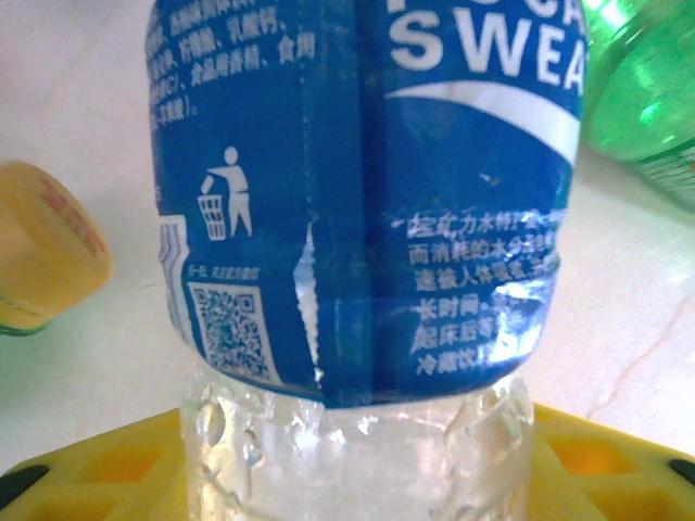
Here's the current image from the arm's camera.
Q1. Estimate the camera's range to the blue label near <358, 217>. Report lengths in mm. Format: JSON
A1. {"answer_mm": 50}

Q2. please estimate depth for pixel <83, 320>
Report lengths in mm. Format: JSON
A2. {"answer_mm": 117}

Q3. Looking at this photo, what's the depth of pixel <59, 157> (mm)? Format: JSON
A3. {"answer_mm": 113}

